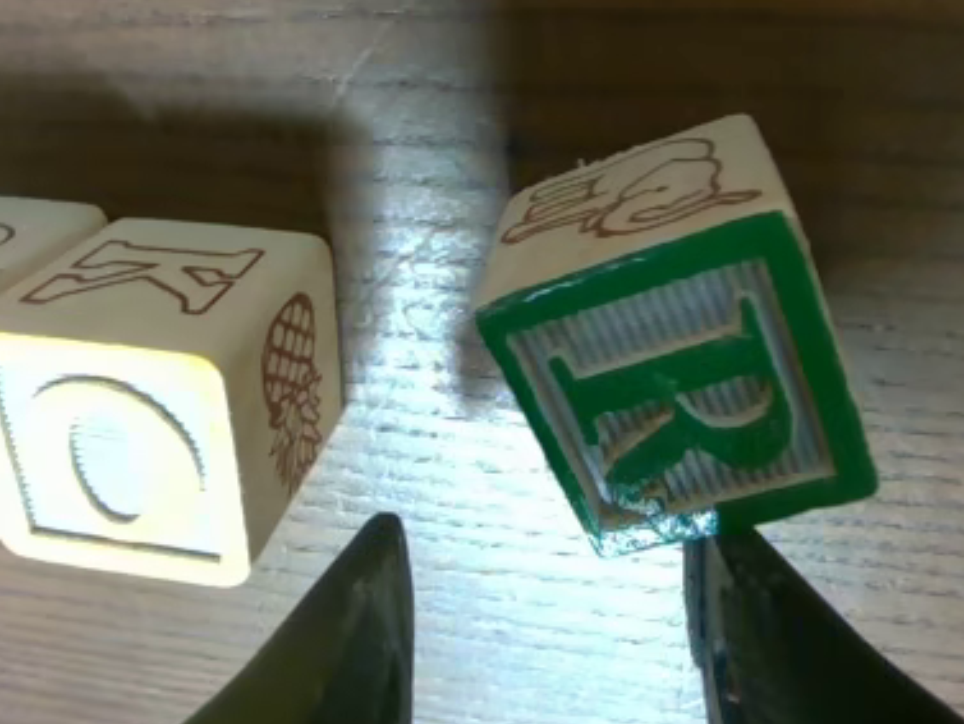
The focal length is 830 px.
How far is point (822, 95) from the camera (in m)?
0.089
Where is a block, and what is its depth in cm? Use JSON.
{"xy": [653, 321], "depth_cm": 6.9}
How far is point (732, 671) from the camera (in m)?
0.078
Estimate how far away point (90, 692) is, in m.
0.149
